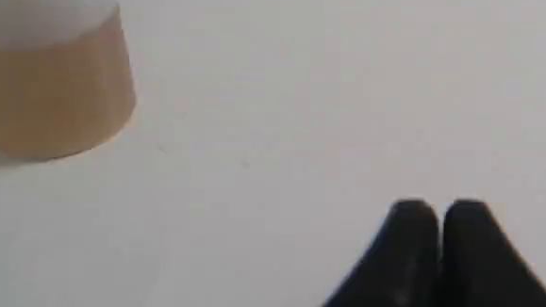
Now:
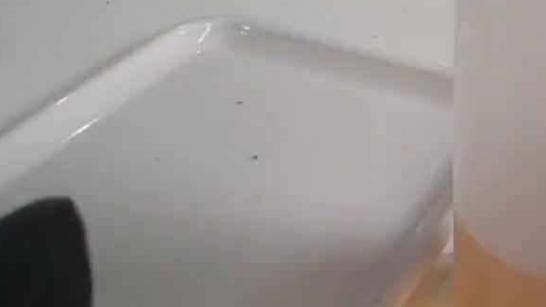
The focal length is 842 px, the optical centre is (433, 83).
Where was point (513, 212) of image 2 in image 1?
out of view
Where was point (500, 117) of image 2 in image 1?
out of view
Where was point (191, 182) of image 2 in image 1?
out of view
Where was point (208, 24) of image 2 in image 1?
out of view
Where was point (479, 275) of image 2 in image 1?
out of view
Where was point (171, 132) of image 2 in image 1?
out of view
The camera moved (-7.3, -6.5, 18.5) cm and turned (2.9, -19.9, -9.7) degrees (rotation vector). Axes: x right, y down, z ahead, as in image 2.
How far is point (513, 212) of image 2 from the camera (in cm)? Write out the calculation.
Same point in image 1: out of view, so can't triangulate
Depth by eye ~ 20.8 cm
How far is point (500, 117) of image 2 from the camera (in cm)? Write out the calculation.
Same point in image 1: out of view, so can't triangulate
Depth by eye ~ 19.9 cm
